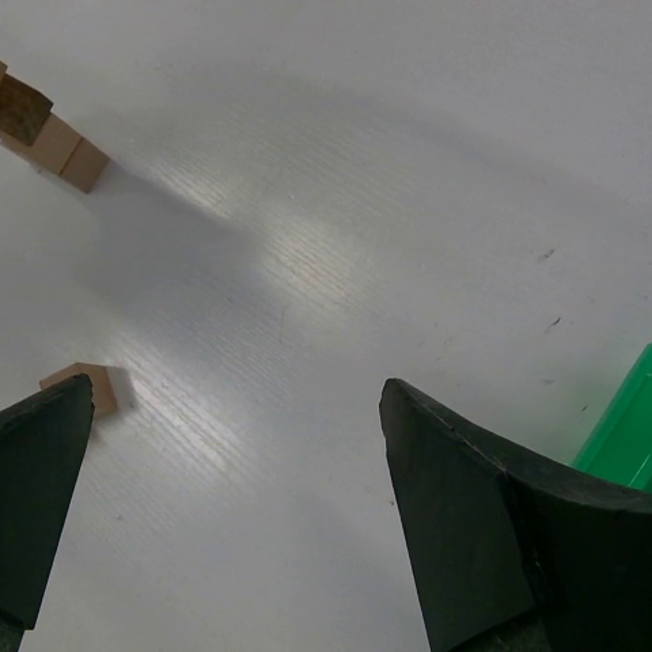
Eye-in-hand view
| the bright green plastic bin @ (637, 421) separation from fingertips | 18.1 cm. |
